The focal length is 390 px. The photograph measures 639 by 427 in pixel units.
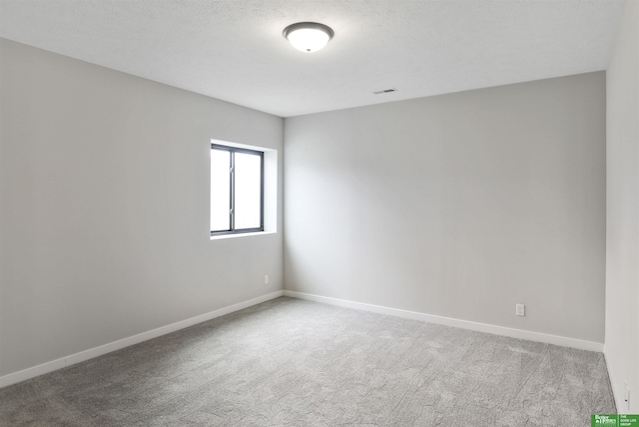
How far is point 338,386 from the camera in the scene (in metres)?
2.84

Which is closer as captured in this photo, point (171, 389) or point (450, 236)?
point (171, 389)

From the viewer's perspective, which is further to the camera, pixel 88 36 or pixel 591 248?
pixel 591 248

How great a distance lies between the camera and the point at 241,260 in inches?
190

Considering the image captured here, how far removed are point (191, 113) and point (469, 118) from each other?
9.67 ft

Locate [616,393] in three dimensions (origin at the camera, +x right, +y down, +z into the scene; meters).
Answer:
(1.97, 1.19, 2.58)

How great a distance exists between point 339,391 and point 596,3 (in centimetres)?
294

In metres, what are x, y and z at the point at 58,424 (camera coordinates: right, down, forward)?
(-1.57, 1.27, 2.34)

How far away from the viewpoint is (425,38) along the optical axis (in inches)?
109

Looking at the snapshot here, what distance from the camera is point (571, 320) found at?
3.58 m

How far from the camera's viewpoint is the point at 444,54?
10.1ft

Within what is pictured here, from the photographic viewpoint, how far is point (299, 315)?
4.57 metres

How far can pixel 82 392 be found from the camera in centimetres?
272

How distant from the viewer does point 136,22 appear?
8.30ft

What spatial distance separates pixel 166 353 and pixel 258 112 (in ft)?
10.0

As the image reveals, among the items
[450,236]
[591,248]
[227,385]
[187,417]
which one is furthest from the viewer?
[450,236]

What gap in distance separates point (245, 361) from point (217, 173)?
2404 mm

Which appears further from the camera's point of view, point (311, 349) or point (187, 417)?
point (311, 349)

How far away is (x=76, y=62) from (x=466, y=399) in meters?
3.94

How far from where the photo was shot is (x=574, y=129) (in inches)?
139

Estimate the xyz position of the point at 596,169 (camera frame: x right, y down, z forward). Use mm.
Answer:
(2452, -389, 3432)

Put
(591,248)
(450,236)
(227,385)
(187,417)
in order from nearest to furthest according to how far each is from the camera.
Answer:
(187,417) → (227,385) → (591,248) → (450,236)

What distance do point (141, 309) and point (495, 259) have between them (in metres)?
3.54
